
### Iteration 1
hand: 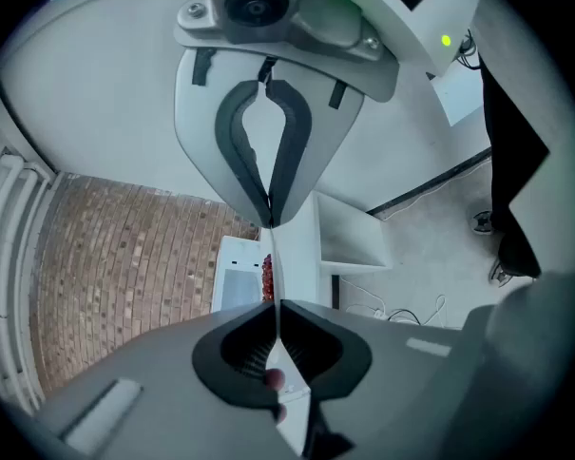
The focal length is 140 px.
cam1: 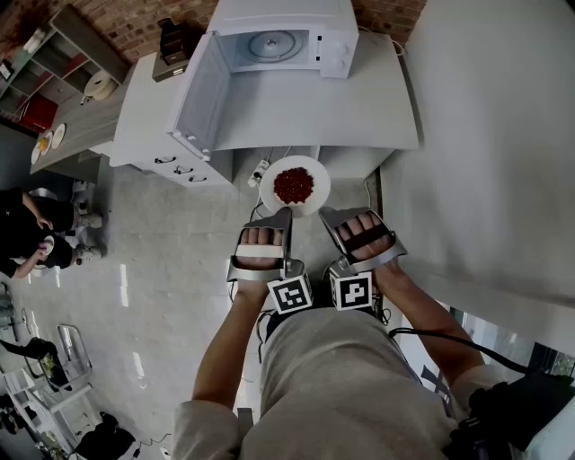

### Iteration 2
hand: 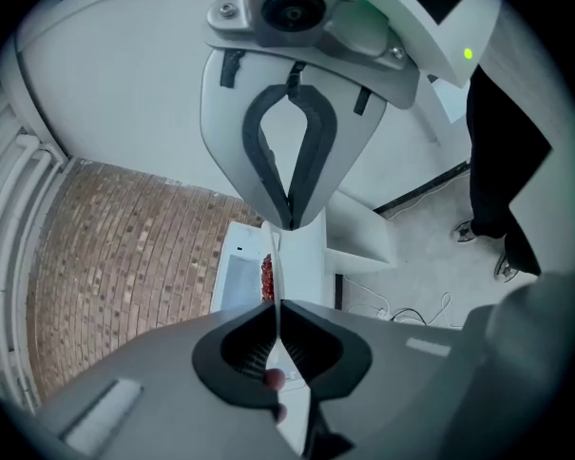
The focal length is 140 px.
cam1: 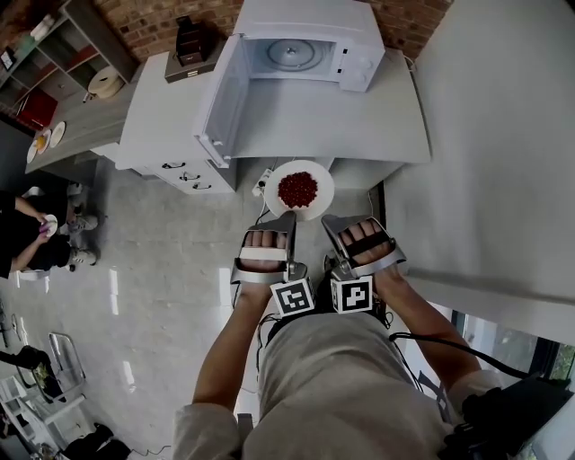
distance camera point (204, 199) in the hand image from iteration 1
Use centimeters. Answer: around 89.3cm
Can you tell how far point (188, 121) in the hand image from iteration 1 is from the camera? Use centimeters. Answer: around 4.2cm
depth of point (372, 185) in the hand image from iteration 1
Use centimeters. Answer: around 71.2cm
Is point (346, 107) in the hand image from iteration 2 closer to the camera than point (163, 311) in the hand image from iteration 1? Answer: yes
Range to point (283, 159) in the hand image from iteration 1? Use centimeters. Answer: around 6.4cm
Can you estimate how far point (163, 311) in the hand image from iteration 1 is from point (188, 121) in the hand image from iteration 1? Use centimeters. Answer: around 96.5cm
